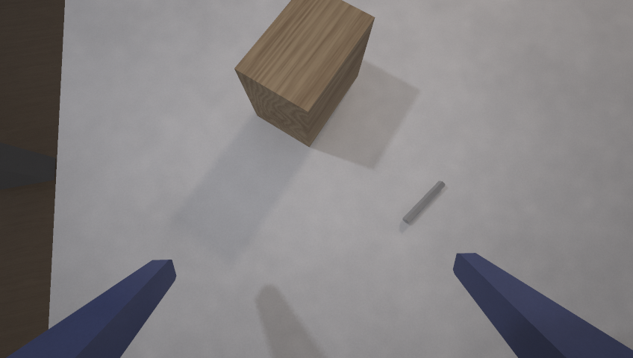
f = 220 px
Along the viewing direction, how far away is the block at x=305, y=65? 101 mm
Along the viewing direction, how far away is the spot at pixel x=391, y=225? 128 mm
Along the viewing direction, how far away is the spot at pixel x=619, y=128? 144 mm
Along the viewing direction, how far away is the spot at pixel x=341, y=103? 145 mm
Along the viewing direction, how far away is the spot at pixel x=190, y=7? 159 mm
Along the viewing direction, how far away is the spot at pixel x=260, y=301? 119 mm
